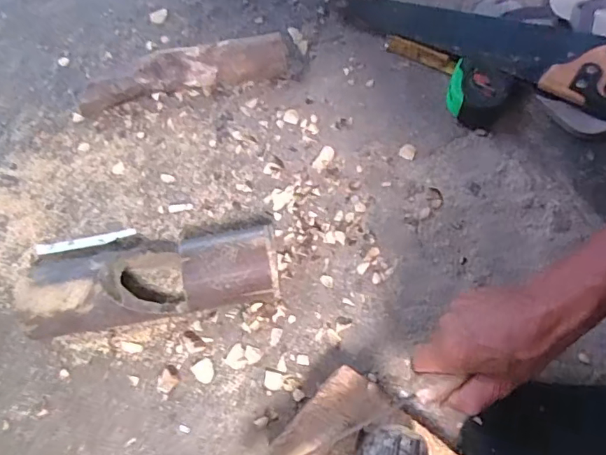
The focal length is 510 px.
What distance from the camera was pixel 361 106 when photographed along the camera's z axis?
2.217ft

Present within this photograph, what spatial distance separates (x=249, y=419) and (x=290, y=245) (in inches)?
7.81

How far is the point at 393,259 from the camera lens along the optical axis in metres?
0.59

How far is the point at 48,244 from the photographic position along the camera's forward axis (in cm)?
61.1

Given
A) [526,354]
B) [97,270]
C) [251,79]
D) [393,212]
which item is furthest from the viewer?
[251,79]

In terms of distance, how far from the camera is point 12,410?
531 mm

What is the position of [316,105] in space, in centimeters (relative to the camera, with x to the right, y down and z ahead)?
(1.8, -16.3, 68.0)

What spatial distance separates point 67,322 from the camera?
1.774 ft

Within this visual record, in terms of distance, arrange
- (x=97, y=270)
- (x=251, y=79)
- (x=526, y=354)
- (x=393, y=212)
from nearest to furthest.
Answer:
(x=526, y=354), (x=97, y=270), (x=393, y=212), (x=251, y=79)

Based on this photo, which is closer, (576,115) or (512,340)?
(512,340)

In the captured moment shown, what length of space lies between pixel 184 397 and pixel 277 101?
0.39 meters

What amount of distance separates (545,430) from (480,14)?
0.53 metres

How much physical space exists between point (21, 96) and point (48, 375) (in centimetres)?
38.0

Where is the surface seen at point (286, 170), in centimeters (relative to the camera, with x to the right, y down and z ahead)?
(-2.1, -7.2, 64.7)

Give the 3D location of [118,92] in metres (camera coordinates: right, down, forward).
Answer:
(-0.238, -0.173, 0.654)

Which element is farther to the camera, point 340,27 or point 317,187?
point 340,27

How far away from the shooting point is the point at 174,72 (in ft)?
2.15

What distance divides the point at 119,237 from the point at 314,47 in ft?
1.23

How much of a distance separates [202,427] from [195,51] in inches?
18.12

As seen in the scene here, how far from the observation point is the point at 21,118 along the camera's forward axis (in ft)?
2.21

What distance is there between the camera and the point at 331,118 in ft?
2.21

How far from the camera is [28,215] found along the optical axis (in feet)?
2.06

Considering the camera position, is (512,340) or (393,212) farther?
(393,212)
